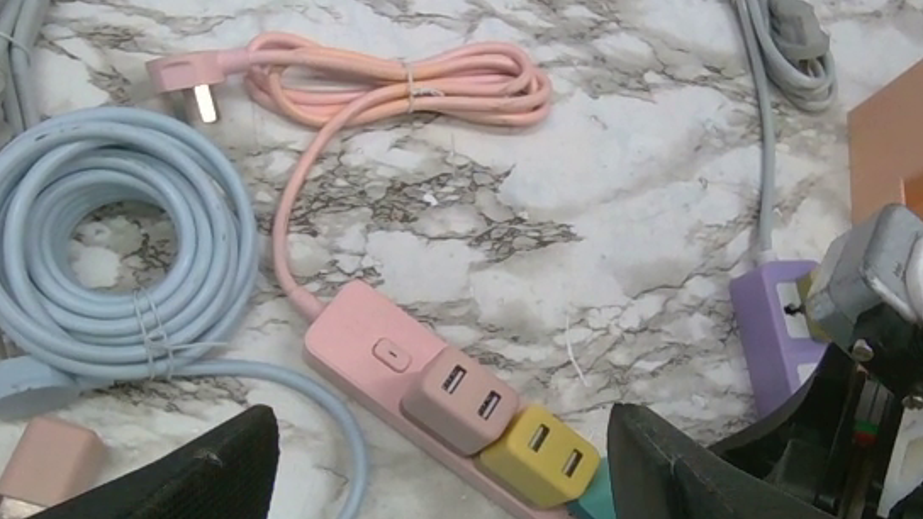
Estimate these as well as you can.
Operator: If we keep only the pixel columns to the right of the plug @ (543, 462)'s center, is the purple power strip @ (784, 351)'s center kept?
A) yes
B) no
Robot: A
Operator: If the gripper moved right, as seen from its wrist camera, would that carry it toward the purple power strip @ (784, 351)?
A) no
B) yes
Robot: B
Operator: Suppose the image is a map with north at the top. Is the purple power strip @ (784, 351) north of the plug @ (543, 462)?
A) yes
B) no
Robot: A
